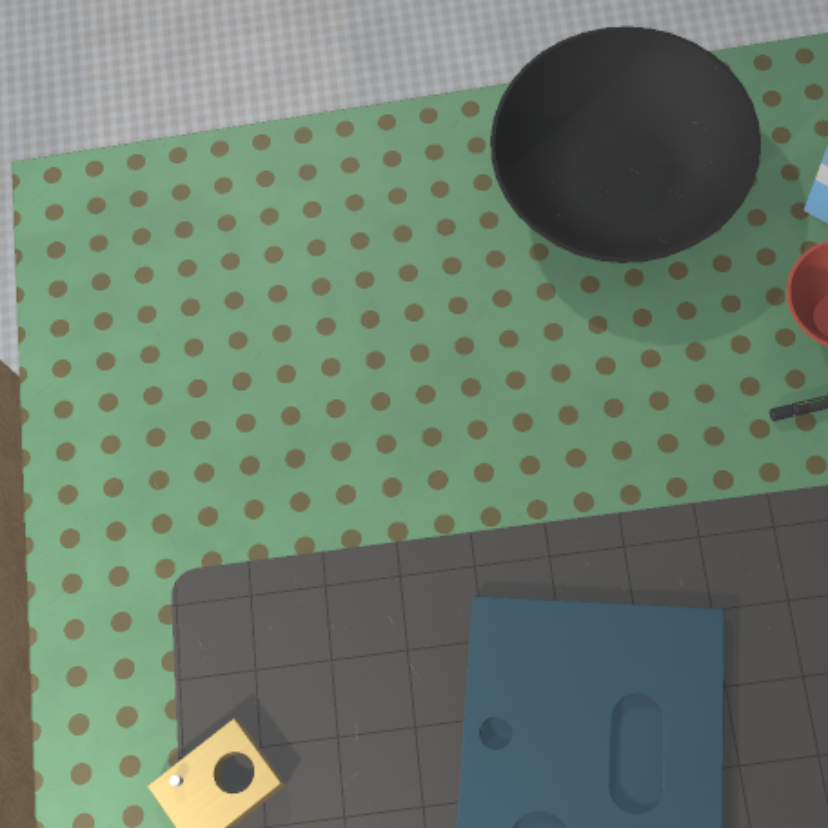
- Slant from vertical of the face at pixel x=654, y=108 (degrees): 61
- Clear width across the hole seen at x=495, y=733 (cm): 2
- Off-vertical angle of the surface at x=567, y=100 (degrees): 52
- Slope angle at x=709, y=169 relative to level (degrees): 34
